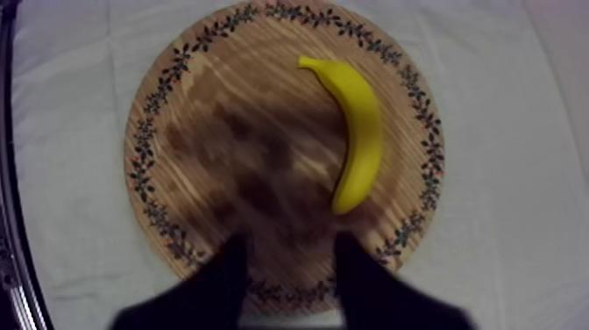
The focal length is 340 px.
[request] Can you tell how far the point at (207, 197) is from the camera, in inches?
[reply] ~11.6 inches.
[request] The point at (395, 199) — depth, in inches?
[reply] ~12.2 inches.
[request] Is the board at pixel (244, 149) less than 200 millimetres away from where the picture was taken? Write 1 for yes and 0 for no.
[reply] 0
